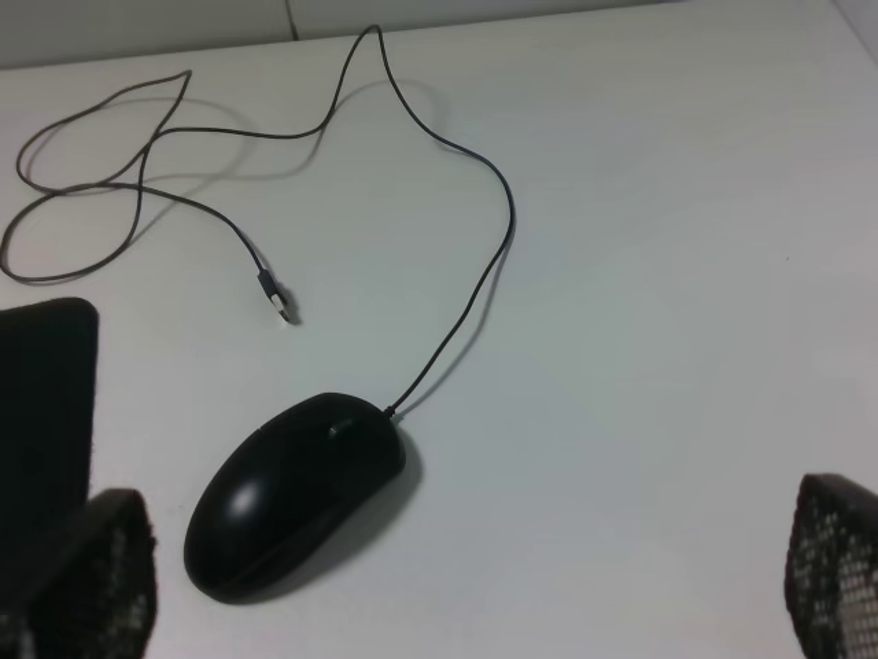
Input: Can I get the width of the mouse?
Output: ~5.8 centimeters
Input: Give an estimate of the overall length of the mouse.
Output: ~11.2 centimeters
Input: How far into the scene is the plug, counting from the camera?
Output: ~47.3 centimeters
